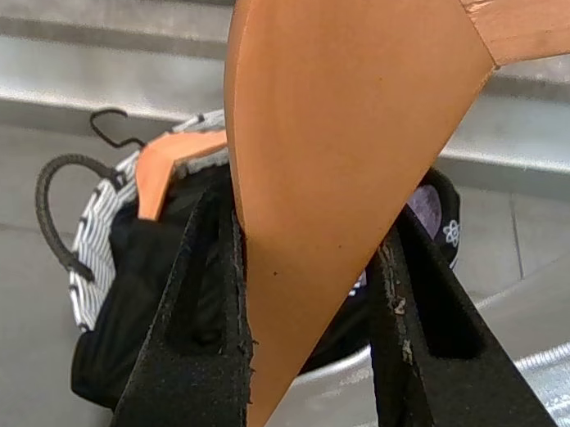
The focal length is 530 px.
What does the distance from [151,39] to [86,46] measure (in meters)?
0.141

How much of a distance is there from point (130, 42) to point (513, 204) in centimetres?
73.4

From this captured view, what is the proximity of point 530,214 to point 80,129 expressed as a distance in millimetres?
871

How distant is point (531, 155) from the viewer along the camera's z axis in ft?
3.129

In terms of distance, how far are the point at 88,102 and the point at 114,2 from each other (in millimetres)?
209

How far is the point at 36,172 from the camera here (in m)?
1.001

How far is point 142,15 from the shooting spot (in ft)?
2.825

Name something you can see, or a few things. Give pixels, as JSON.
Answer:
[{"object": "dark loop handle", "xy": [43, 204]}]

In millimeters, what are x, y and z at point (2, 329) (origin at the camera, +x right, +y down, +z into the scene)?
(-442, 182, 817)

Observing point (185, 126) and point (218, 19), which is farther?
point (218, 19)

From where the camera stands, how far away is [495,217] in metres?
0.986

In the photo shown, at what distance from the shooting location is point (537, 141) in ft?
3.056

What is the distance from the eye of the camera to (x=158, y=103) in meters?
0.986

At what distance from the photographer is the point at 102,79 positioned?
0.958 metres

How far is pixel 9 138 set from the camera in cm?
104.9

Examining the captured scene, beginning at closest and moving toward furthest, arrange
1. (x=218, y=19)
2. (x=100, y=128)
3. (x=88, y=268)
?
(x=88, y=268) < (x=218, y=19) < (x=100, y=128)

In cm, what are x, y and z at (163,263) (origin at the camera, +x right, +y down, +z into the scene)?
(-11.7, 4.8, 51.2)

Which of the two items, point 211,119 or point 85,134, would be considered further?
point 85,134
